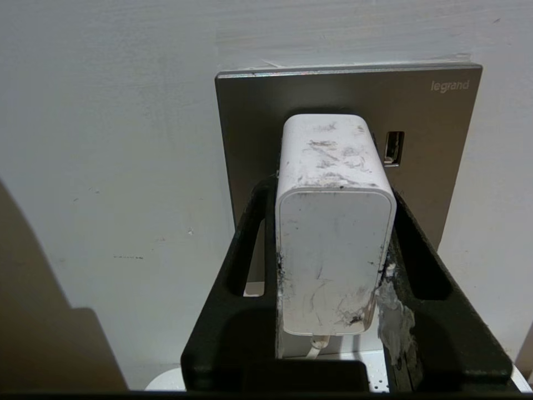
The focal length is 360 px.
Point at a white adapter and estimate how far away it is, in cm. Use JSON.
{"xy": [333, 222], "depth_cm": 9.3}
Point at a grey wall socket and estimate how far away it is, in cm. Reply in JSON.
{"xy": [347, 100], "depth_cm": 12.1}
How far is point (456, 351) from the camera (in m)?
0.068
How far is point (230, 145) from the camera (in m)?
0.127
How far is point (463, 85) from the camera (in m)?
0.120
